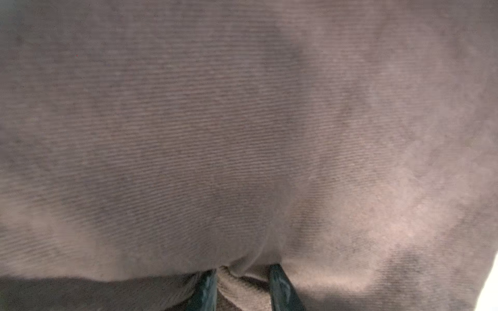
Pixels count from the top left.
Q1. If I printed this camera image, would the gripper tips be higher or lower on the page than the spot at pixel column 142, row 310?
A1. higher

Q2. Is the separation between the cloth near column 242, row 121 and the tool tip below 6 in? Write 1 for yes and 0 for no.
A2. 1

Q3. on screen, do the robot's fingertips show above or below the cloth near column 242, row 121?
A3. below

